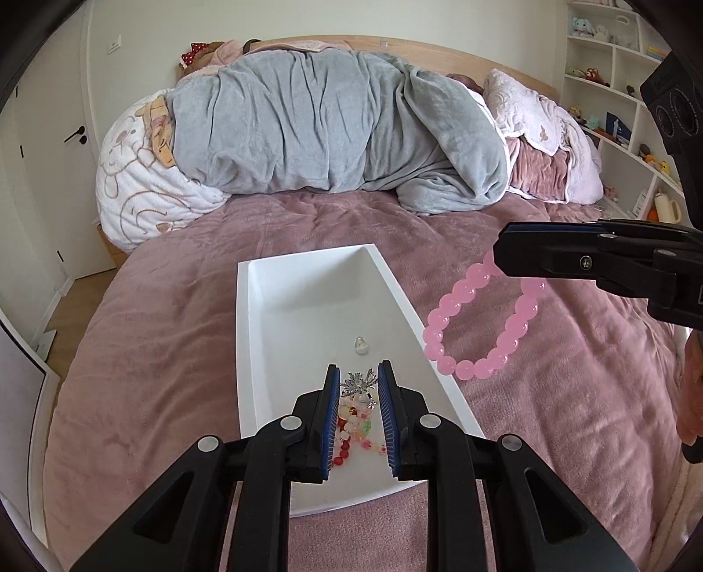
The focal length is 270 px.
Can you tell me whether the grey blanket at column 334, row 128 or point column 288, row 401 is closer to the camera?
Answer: point column 288, row 401
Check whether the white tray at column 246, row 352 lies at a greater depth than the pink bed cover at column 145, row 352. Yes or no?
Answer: no
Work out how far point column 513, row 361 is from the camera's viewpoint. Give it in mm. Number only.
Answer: 310
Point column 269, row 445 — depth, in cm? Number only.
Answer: 6.6
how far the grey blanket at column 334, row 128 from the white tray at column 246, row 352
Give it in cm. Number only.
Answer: 55.7
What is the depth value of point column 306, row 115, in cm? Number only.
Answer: 50.8
